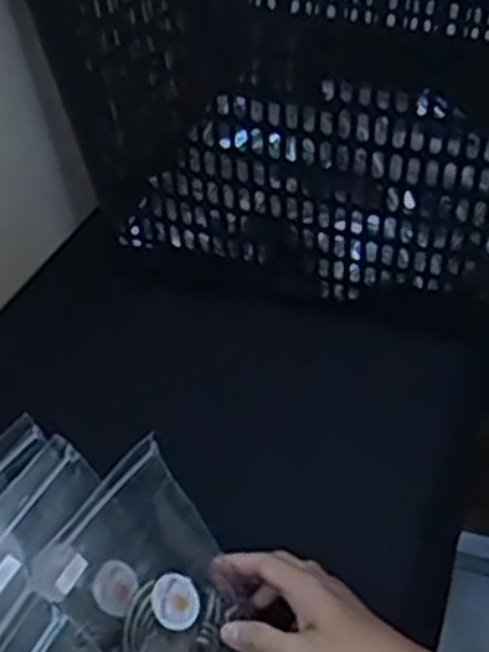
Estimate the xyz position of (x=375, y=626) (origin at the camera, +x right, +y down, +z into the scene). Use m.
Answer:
(0.068, 0.157, 0.465)

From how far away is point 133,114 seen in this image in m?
0.706

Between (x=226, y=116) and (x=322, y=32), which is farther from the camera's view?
(x=226, y=116)

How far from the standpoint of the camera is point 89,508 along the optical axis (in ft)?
1.649

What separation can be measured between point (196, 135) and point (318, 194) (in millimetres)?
100

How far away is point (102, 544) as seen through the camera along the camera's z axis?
50.3cm

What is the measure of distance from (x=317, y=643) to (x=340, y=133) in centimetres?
35.7

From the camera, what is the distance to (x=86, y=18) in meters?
0.668

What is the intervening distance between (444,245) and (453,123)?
11.0cm

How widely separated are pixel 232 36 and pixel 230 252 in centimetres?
19.6

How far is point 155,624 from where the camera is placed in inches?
18.63

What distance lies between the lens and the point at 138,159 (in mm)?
734

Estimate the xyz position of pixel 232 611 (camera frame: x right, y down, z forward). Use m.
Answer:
(-0.006, 0.160, 0.505)

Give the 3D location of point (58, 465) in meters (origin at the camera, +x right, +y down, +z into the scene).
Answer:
(-0.099, 0.076, 0.503)

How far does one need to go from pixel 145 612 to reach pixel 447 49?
390 millimetres

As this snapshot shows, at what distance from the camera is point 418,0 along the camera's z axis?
0.566m

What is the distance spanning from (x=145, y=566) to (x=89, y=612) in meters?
0.050

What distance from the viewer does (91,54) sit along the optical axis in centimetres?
68.7

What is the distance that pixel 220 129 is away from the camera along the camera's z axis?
68.2 centimetres
